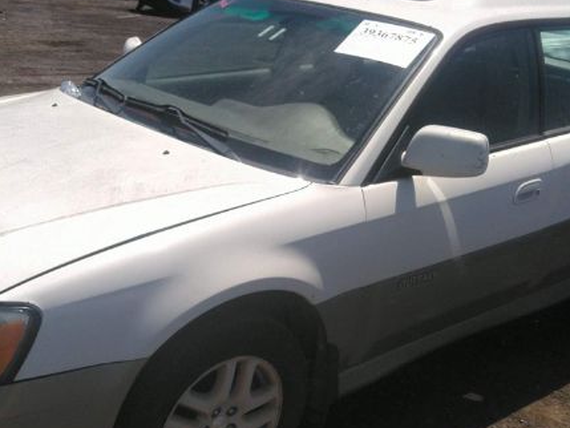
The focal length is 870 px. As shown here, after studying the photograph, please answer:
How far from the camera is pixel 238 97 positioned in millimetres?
3388

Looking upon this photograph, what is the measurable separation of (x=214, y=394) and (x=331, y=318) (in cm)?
49

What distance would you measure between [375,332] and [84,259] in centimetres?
120

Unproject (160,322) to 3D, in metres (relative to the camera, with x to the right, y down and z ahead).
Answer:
(-0.34, 0.30, 2.38)

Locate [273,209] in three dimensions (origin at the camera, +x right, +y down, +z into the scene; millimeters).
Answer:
(-38, -14, 2729)

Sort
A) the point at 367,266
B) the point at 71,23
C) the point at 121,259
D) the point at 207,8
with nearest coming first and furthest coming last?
the point at 121,259 → the point at 367,266 → the point at 207,8 → the point at 71,23

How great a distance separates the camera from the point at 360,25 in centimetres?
350

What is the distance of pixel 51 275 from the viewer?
89.2 inches

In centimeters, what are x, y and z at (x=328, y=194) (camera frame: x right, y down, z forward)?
(14, -6, 289)

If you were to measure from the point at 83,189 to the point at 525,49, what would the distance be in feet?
6.79

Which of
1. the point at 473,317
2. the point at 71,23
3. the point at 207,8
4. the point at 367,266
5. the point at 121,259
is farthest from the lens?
the point at 71,23

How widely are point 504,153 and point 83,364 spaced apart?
2025 millimetres

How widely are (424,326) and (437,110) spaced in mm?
815

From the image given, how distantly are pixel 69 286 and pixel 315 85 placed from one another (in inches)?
56.2

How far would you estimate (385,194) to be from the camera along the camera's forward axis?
3.02 metres

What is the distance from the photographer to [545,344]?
4.49 metres

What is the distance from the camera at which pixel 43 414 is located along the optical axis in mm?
2233

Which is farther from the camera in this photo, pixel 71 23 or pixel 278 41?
pixel 71 23

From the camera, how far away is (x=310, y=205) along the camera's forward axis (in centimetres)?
282

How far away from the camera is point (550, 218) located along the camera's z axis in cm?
376

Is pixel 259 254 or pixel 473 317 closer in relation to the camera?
pixel 259 254

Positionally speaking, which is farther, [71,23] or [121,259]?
[71,23]

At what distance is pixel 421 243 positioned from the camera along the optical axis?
124 inches
